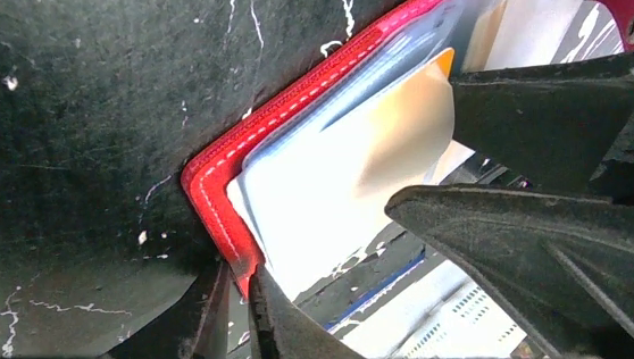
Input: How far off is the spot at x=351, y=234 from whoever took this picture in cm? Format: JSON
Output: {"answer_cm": 17.5}
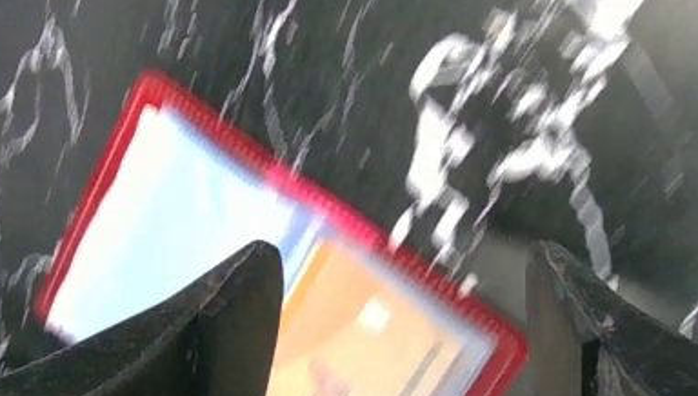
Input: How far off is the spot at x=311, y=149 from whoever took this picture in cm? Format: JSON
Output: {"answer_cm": 25.7}
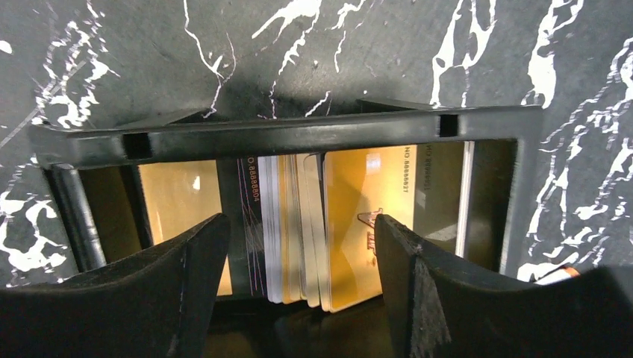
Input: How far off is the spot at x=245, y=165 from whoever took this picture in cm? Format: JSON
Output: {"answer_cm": 15.9}
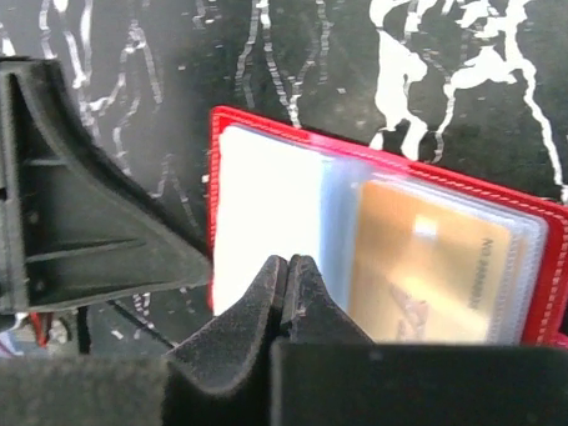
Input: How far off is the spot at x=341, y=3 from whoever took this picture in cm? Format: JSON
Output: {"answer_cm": 18.6}
